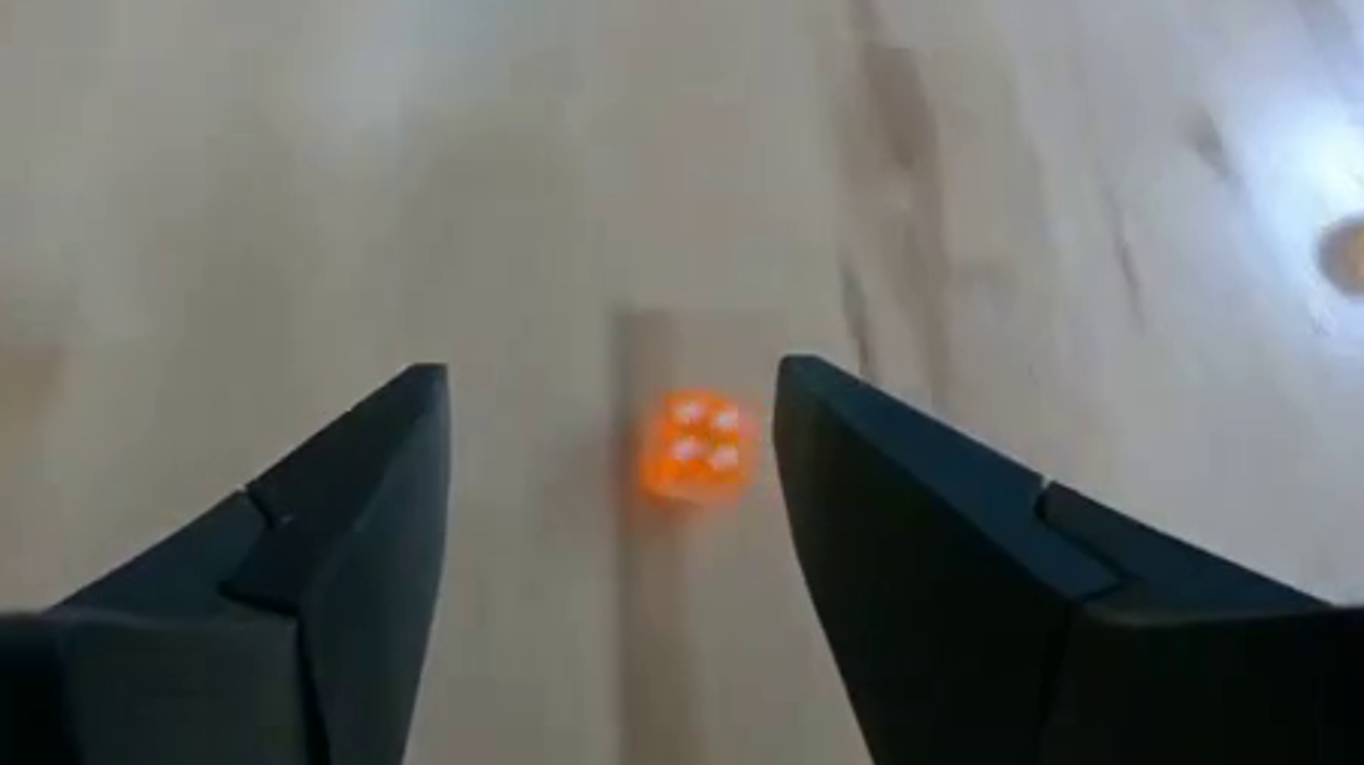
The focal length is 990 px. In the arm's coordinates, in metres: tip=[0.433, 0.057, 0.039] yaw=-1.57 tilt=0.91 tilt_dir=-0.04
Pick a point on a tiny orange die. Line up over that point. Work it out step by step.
Tiny orange die: pixel (694, 445)
Spot straight below the gripper: (588, 534)
Error right in the picture ≈ 0.016 m
Error up in the picture ≈ 0.012 m
Picture right, in the arm's axes = (cos(yaw), sin(yaw)) = (cos(-1.57), sin(-1.57)) = (0.001, -1.000)
Picture up, in the arm's axes = (-sin(yaw), cos(yaw)) = (1.000, 0.001)
Move = error right * picture right + error up * picture up = 0.016 * (0.001, -1.000) + 0.012 * (1.000, 0.001) = (0.012, -0.016) m
Target = tip + move = (0.433, 0.057) + (0.012, -0.016) = (0.445, 0.041) m
Length of the move = sqrt(0.012^2 + (-0.016)^2) = 0.02000 m
Already lined up (within 0.02 m)? 0.02000 >= 0.02, so no
